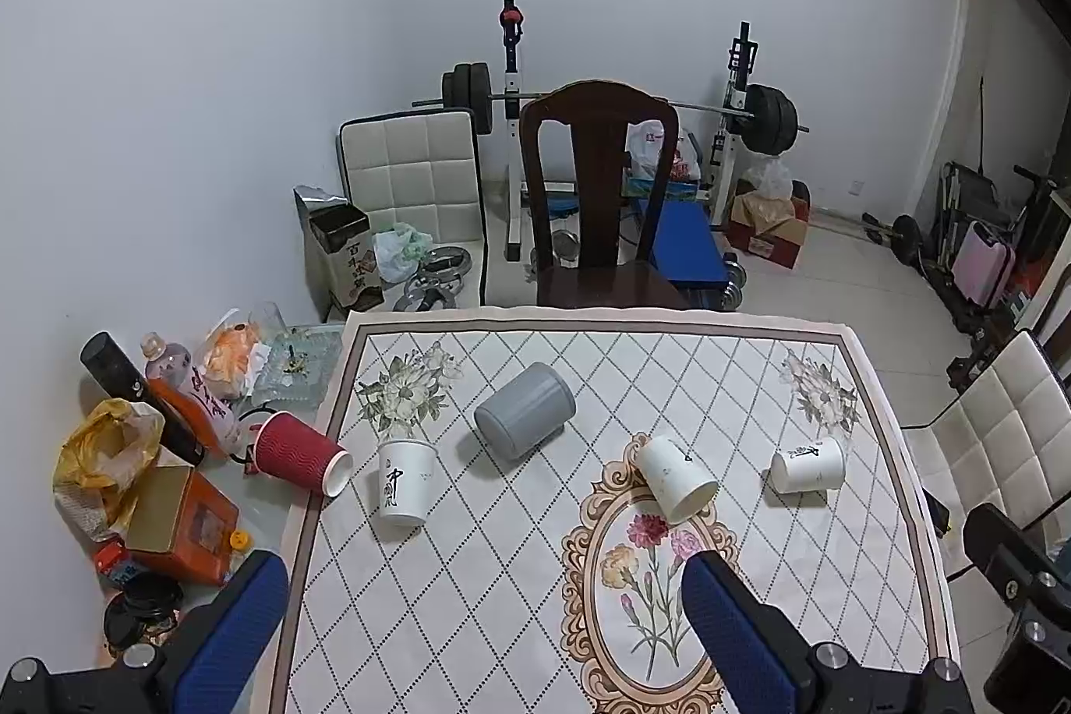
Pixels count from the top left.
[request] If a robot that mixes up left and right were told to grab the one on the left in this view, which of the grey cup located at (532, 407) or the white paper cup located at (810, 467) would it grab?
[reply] the white paper cup
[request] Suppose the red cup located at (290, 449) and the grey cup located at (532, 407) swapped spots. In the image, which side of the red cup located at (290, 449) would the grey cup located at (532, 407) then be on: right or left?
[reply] left
